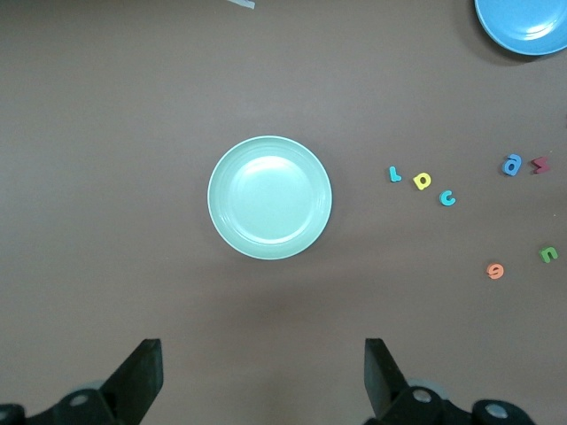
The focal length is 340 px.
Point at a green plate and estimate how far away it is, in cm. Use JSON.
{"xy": [270, 197], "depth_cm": 56.3}
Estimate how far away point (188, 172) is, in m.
0.565
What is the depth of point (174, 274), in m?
0.586
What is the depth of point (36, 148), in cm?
55.9
